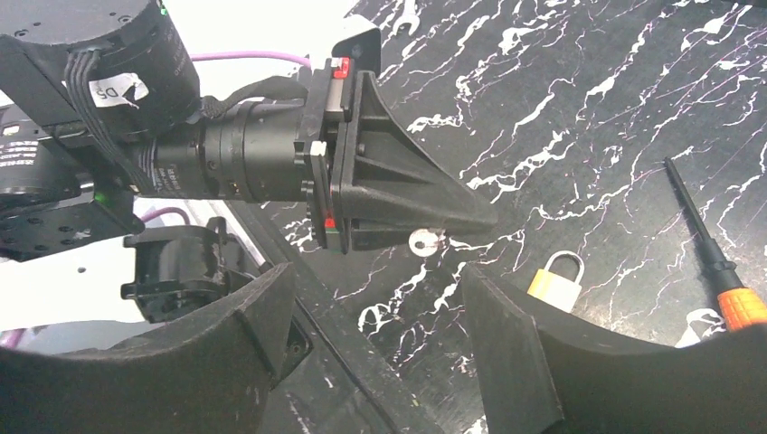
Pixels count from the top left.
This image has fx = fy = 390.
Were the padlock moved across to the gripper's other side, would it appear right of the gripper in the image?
no

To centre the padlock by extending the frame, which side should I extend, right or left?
right

